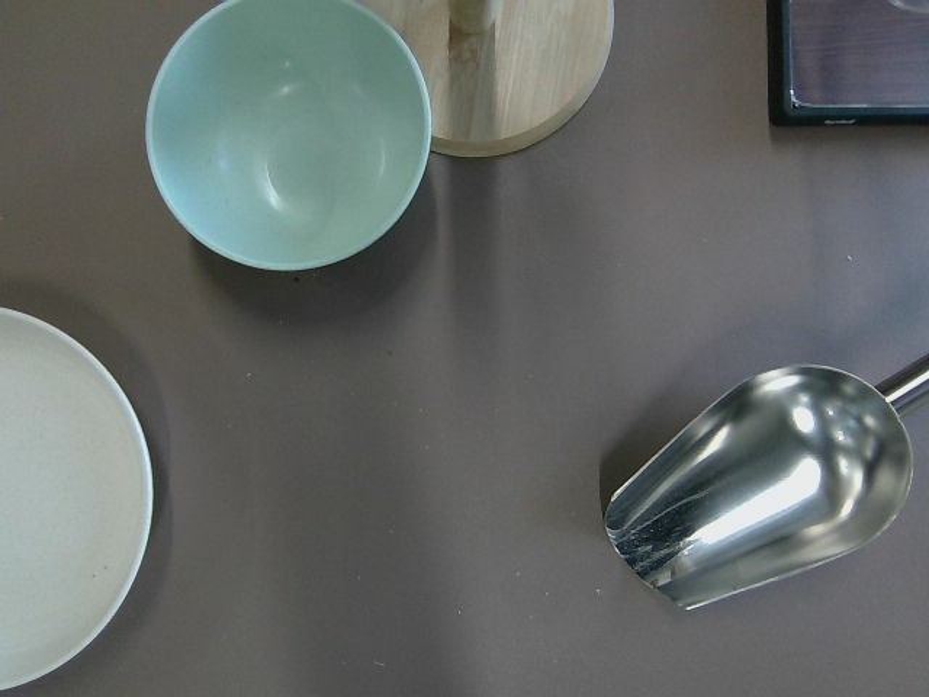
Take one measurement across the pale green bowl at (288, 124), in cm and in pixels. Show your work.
Physical size: about 13.3 cm
Edge pixels: (145, 135), (428, 135)
Apparent size = 428 - 145 = 283 px
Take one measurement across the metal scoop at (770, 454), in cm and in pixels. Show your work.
Physical size: about 9.7 cm
Edge pixels: (745, 383), (811, 566)
Apparent size = sqrt((811 - 745)^2 + (566 - 383)^2) = 195 px
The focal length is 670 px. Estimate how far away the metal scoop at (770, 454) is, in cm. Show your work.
Distance from the camera = focal length * physical size / apparent size = 670 * 9.7 / 195 = 33.3 cm
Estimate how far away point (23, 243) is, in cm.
37.3
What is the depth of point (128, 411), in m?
0.350
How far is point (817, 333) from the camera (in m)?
0.363
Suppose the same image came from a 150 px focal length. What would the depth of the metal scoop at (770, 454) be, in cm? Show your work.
Distance from the camera = focal length * physical size / apparent size = 150 * 9.7 / 195 = 7.5 cm
